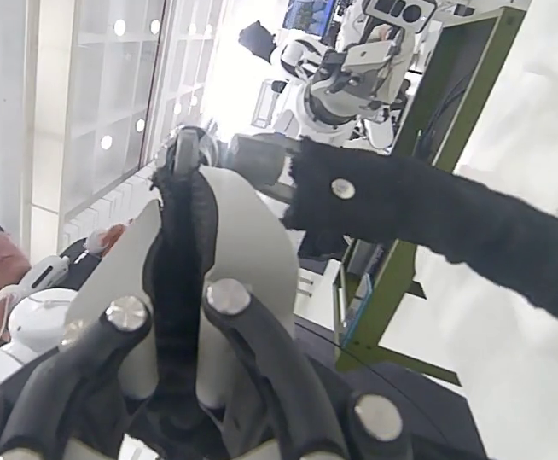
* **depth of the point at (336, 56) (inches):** 15.8
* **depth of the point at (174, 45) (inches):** 231.3
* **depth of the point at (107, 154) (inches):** 218.8
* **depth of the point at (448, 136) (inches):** 30.0
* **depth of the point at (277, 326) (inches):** 3.3
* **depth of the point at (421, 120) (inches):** 43.4
